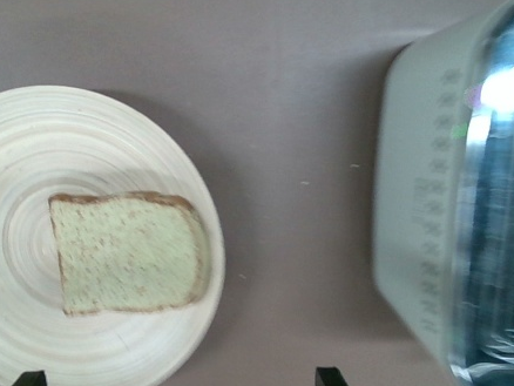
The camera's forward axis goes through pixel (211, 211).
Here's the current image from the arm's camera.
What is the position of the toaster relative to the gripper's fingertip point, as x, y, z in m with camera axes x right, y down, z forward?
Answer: 0.167, -0.041, 0.088
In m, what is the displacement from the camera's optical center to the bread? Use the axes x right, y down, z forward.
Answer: -0.072, 0.039, 0.416
